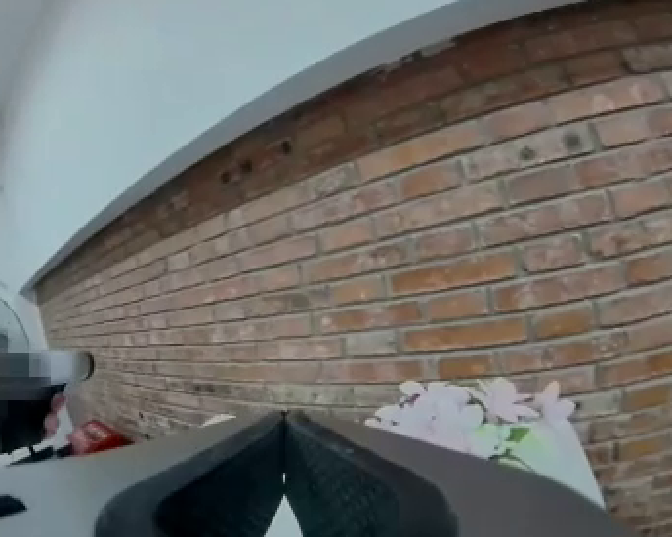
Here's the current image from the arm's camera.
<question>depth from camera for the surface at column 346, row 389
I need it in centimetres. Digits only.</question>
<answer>64.2</answer>
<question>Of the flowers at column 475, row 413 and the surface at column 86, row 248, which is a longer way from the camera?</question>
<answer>surface at column 86, row 248</answer>
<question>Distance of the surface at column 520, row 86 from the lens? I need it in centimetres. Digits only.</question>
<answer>44.0</answer>
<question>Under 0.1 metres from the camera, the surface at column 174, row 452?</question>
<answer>yes</answer>
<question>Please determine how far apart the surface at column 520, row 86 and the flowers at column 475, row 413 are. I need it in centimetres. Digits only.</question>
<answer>52.1</answer>
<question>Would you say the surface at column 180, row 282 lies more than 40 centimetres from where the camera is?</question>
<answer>yes</answer>
